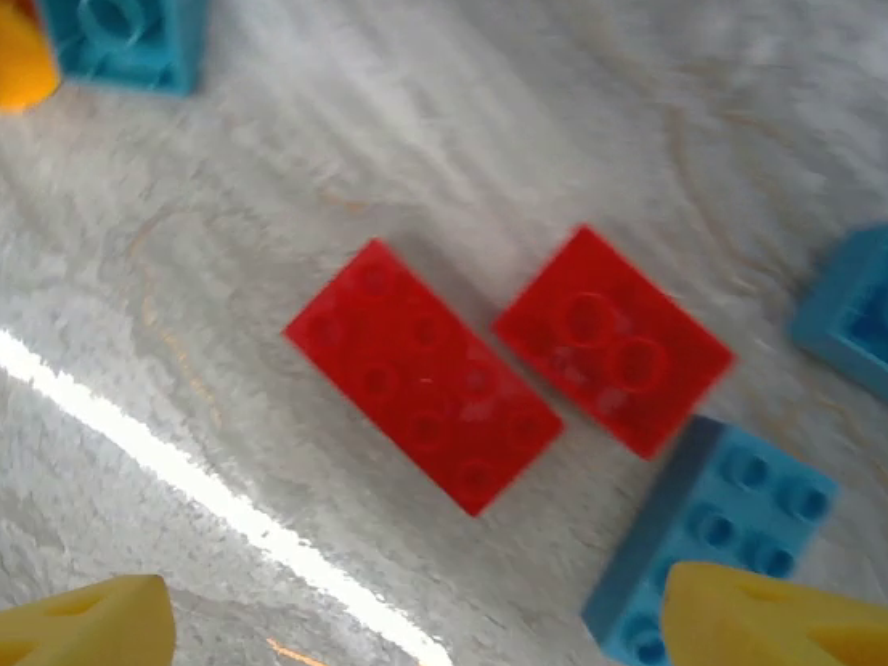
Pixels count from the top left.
Robot, how far are your fingertips from the red rectangular plastic brick at 424,395 (cm)? Tell me briefly.
5.9 cm, roughly.
In the photo, does the blue brick at 713,543 appear to the left of the hand? Reply YES or NO.
NO
How deep is the blue brick at 713,543 relative to the fingertips, in the gripper's pointing direction (cm)? Tell me briefly.
Estimated 4.6 cm.
